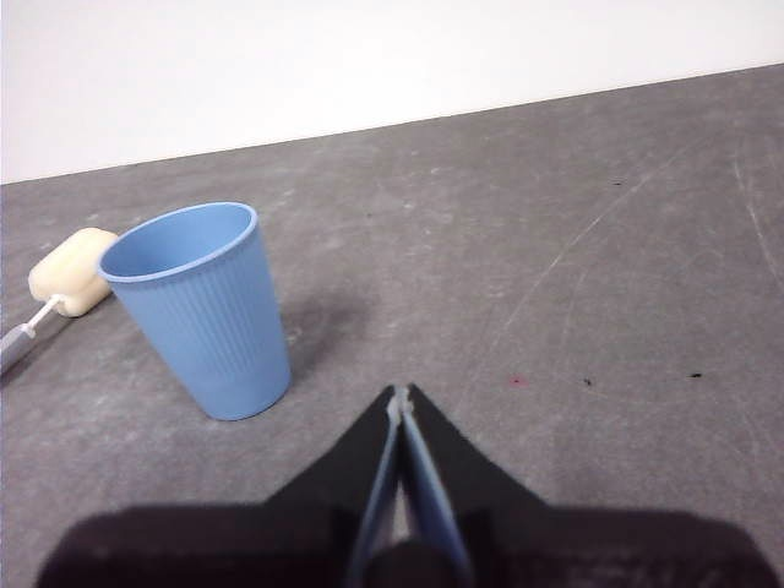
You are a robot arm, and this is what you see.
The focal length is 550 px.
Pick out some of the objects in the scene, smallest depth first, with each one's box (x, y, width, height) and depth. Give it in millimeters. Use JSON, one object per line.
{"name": "blue plastic cup", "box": [98, 202, 192, 218], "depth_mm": 259}
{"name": "sponge brush with handle", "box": [0, 228, 118, 144], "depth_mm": 443}

